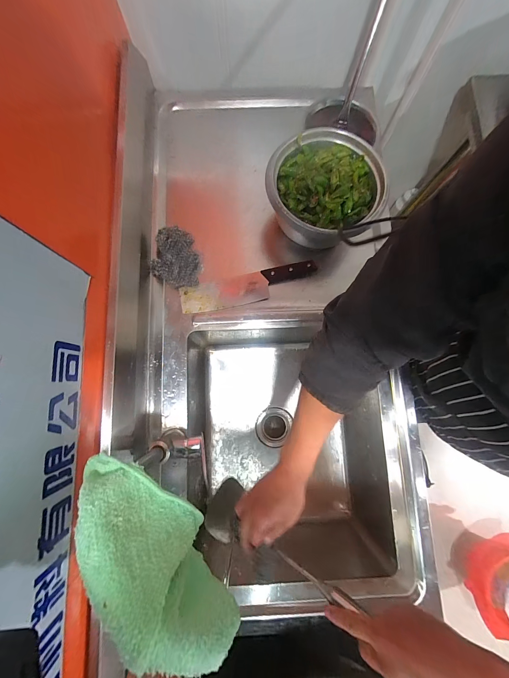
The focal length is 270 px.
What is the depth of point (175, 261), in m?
0.58
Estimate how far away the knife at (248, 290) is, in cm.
61.1
